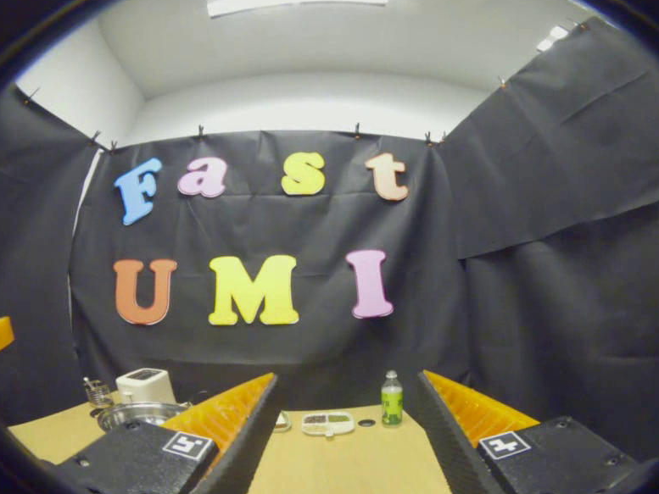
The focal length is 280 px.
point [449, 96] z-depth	207.5 centimetres
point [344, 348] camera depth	100.4 centimetres
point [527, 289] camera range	69.4 centimetres
